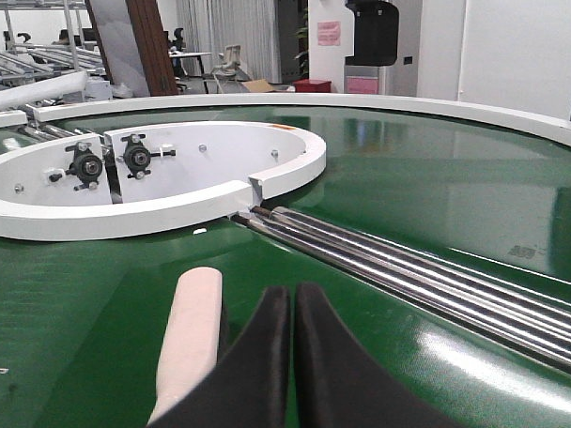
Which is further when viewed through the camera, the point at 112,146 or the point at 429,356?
the point at 112,146

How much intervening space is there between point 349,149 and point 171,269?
593 mm

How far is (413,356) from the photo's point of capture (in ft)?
1.218

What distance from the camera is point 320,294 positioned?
0.111 metres

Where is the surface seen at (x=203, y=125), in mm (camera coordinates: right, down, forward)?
(-200, -217, 1118)

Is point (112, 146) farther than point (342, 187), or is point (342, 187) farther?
point (112, 146)

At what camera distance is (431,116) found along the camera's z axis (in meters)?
1.309

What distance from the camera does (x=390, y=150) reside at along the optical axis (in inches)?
38.80

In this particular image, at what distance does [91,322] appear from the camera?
17.08 inches

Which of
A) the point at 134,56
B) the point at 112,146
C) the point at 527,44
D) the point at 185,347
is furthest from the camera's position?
the point at 527,44

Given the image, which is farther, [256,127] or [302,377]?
[256,127]

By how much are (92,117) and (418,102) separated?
3.371 feet

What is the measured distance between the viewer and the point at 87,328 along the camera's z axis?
42.6cm

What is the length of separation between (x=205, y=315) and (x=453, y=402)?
0.184 metres

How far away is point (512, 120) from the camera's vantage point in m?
1.108

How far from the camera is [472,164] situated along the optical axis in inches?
33.86

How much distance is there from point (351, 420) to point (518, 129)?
3.969 ft

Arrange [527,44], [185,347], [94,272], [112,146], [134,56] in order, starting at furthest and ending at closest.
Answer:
[527,44] > [134,56] > [112,146] > [94,272] > [185,347]

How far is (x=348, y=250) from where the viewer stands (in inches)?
21.78

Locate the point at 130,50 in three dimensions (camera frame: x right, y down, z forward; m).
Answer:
(-0.680, -0.720, 2.012)

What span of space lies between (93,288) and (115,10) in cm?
182.7

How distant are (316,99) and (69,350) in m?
1.316

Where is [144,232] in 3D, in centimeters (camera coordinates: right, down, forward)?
(-18.3, 2.4, 59.9)
